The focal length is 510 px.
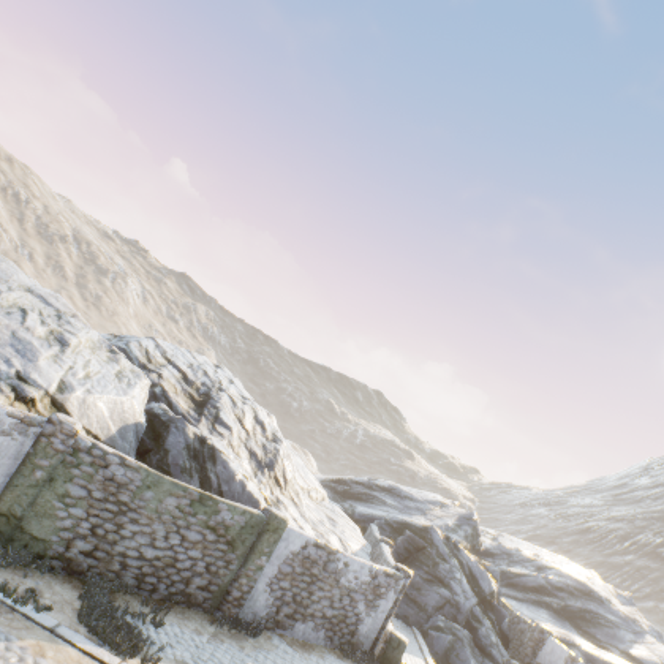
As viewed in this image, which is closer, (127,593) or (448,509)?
(127,593)

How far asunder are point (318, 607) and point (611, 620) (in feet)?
88.8

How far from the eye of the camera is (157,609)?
11.8 meters

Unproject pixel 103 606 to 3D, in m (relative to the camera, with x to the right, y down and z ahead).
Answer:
(-4.94, 6.03, 10.63)

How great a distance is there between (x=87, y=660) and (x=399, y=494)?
1134 inches

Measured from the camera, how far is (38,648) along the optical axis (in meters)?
8.71

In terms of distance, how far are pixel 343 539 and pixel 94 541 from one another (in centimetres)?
1330

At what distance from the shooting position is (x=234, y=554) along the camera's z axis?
45.4 ft

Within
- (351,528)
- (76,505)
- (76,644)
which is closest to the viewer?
(76,644)

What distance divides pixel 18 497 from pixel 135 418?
192 inches

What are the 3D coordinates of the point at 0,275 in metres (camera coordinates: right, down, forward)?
(-10.50, -1.64, 16.55)

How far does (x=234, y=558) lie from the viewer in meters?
13.8

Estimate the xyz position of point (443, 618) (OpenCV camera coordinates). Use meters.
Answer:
(5.47, 14.13, 23.41)

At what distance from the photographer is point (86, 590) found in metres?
11.3

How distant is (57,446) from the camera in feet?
37.6

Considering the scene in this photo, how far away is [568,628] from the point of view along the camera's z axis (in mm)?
29212

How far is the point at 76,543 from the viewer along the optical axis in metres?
11.8

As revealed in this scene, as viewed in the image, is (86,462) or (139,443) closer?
(86,462)

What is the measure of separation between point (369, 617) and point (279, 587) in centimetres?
396

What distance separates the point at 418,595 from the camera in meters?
24.7

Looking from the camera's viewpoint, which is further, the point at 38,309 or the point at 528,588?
the point at 528,588

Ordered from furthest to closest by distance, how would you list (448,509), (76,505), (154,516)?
(448,509) → (154,516) → (76,505)

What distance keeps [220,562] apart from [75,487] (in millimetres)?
4447
